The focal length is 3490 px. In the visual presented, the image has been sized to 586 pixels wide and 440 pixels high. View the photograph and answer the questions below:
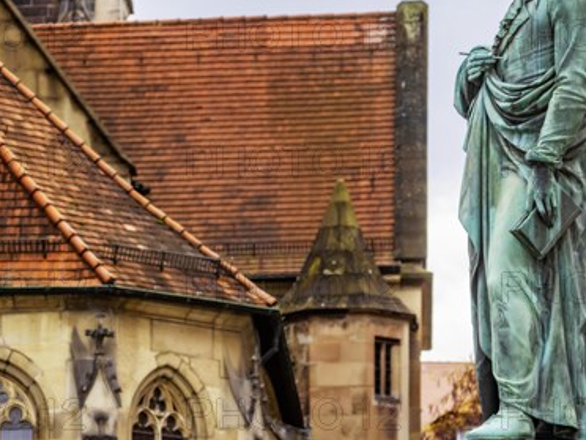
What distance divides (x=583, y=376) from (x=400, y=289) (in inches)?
1326

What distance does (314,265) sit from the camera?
46910mm

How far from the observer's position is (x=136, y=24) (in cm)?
5531

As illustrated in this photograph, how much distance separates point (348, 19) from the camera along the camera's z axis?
54.2 metres

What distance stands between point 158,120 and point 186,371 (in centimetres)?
1330

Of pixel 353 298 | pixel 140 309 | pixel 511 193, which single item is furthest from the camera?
pixel 353 298

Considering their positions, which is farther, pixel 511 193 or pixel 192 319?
pixel 192 319

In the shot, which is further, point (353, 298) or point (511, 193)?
point (353, 298)

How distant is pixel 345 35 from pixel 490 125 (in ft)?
125

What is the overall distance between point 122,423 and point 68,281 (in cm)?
173

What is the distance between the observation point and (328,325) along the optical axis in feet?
154

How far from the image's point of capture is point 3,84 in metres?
41.7

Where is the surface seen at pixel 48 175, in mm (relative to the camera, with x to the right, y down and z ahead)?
(-2806, -505, 40071)

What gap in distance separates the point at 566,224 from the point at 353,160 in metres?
35.6

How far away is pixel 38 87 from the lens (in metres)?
45.9

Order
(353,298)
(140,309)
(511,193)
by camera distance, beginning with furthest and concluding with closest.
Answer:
(353,298), (140,309), (511,193)

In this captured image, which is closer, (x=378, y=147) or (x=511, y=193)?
(x=511, y=193)

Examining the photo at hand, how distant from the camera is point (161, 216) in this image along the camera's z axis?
41.2m

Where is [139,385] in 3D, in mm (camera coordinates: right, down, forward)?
(-1722, 1855, 39223)

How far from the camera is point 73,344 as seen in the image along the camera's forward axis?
38417mm

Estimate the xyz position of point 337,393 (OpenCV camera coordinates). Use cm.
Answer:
(61, 234, 4713)

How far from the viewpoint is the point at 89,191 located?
4041cm

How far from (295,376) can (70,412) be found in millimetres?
8461
